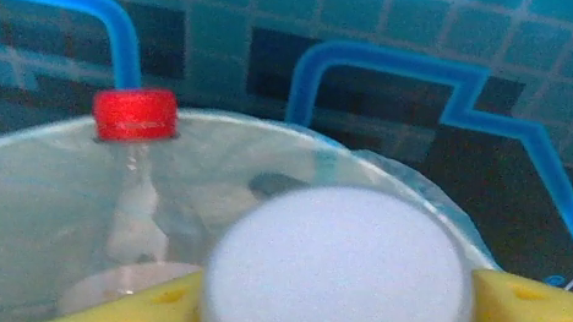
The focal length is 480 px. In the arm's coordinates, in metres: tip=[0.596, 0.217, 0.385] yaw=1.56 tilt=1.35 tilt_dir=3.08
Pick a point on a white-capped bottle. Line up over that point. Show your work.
White-capped bottle: at (334, 283)
Where the gripper would land: (345, 294)
Gap right in the image ≈ -0.007 m
Gap up in the image ≈ -0.011 m, ignoring height (the point only appears above the landing spot because of the viewpoint)
Image right, in the arm's axes = (cos(yaw), sin(yaw)) = (cos(1.56), sin(1.56)) = (0.011, 1.000)
Image up, in the arm's axes = (-sin(yaw), cos(yaw)) = (-1.000, 0.011)
Move = gap right × image right + gap up × image up = -0.007 × (0.011, 1.000) + (-0.011) × (-1.000, 0.011) = (0.011, -0.007) m
New position = tip + move = (0.596, 0.217) + (0.011, -0.007) = (0.607, 0.210) m
Distance to move = √(0.011² + (-0.007)²) = 0.013 m
Already lined up (within 0.02 m)? 0.013 < 0.02, so yes
